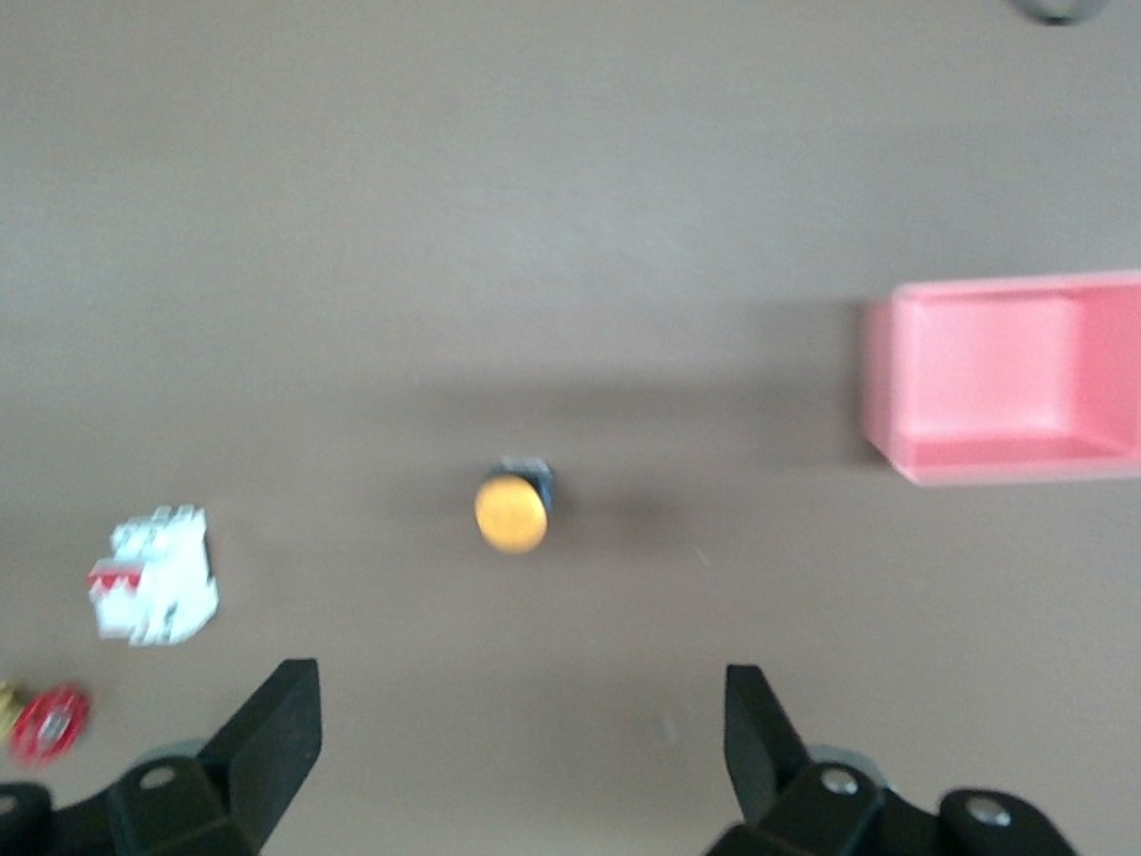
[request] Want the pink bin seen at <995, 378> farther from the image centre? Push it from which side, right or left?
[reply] Left
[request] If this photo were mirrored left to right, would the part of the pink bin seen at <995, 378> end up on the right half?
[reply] No
